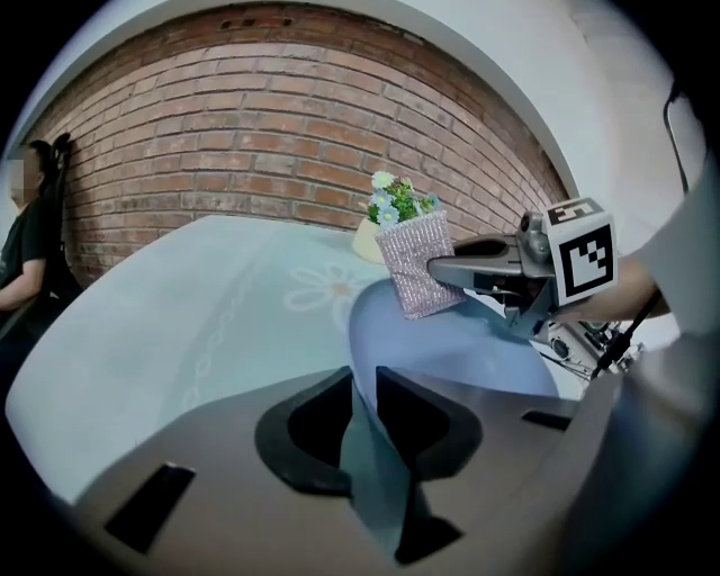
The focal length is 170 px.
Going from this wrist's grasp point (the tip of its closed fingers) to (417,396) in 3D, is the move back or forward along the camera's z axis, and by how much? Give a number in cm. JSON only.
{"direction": "back", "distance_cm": 3.9}

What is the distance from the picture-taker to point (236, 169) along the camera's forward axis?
34.6 cm

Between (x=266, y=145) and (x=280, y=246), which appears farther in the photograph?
(x=266, y=145)

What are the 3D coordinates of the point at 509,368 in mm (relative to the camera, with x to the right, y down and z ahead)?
(183, 100, 157)

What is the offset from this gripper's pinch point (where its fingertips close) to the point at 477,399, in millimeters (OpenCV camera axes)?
(44, -4, -52)

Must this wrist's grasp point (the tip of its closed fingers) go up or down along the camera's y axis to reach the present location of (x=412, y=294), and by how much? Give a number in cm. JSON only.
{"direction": "up", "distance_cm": 4.5}

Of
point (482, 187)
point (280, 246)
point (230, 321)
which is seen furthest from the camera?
point (482, 187)

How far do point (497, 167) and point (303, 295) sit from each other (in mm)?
839

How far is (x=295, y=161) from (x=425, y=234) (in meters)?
0.421

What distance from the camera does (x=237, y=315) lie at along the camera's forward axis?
5.65 inches

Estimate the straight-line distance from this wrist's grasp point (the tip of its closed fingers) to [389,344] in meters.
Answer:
0.054

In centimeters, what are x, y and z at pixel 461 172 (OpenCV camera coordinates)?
(35.9, -40.6, 47.8)

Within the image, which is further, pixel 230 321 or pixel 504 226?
pixel 504 226

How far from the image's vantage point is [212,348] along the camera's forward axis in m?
0.107

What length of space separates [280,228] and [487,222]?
799 millimetres

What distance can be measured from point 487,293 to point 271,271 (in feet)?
0.871

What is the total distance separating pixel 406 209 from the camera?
285 millimetres

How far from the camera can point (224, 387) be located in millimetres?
88

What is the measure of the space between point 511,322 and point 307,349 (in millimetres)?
228

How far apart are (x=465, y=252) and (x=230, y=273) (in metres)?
0.305

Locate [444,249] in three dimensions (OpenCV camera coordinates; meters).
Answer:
(0.099, -0.045, 0.183)

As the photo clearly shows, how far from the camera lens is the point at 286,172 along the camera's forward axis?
0.389m

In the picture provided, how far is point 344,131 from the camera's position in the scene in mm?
360

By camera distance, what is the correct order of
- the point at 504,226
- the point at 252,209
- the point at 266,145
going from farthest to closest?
the point at 504,226 > the point at 252,209 > the point at 266,145

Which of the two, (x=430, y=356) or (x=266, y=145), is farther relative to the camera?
(x=266, y=145)

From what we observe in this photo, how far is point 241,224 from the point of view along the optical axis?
361mm

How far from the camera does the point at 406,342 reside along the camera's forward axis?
16.7cm
